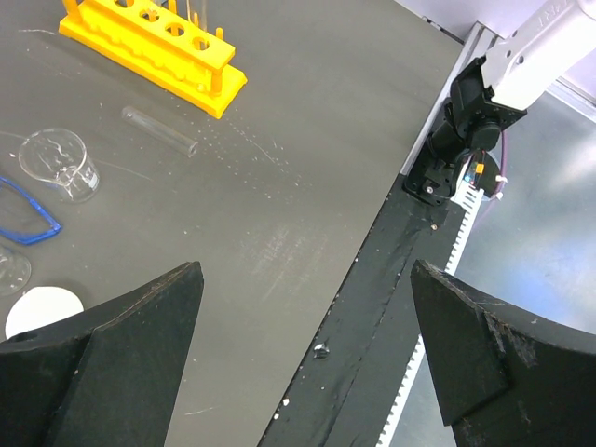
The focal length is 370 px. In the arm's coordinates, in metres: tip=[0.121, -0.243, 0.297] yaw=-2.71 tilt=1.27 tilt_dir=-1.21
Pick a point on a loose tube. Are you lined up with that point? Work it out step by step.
Loose tube: pixel (157, 131)
Where the gripper would land, going straight down: (249, 334)
Offset right in the picture ≈ -0.131 m
Offset up in the picture ≈ 0.241 m
Picture right, in the arm's axes = (cos(yaw), sin(yaw)) = (cos(-2.71), sin(-2.71)) = (-0.908, -0.418)
Picture up, in the arm's axes = (-sin(yaw), cos(yaw)) = (0.418, -0.908)
Move = offset right · picture right + offset up · picture up = -0.131 · (-0.908, -0.418) + 0.241 · (0.418, -0.908) = (0.220, -0.164) m
New position = tip + move = (0.121, -0.243) + (0.220, -0.164) = (0.341, -0.407) m
Length of the move = √(0.220² + (-0.164)²) = 0.274 m
Lined up (within 0.02 m)? 0.274 ≥ 0.02, so no
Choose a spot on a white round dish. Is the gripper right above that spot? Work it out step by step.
White round dish: pixel (41, 307)
Where the gripper would land, going straight down: (249, 334)
Offset right in the picture ≈ -0.205 m
Offset up in the picture ≈ 0.017 m
Picture right, in the arm's axes = (cos(yaw), sin(yaw)) = (cos(-2.71), sin(-2.71)) = (-0.908, -0.418)
Picture up, in the arm's axes = (-sin(yaw), cos(yaw)) = (0.418, -0.908)
Move = offset right · picture right + offset up · picture up = -0.205 · (-0.908, -0.418) + 0.017 · (0.418, -0.908) = (0.193, 0.070) m
New position = tip + move = (0.121, -0.243) + (0.193, 0.070) = (0.314, -0.173) m
Length of the move = √(0.193² + 0.070²) = 0.205 m
Lined up (within 0.02 m)? 0.205 ≥ 0.02, so no
